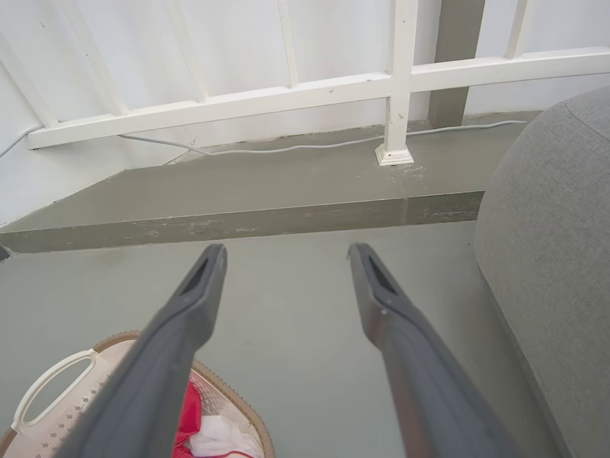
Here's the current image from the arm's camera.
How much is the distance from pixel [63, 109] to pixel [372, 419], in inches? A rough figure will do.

36 inches

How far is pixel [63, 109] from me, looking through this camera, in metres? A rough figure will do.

0.70 metres

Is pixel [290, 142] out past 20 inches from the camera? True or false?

true

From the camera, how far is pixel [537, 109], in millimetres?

839 millimetres

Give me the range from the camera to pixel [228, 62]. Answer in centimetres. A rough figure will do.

80 centimetres

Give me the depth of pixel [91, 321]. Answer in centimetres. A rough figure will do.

57 centimetres

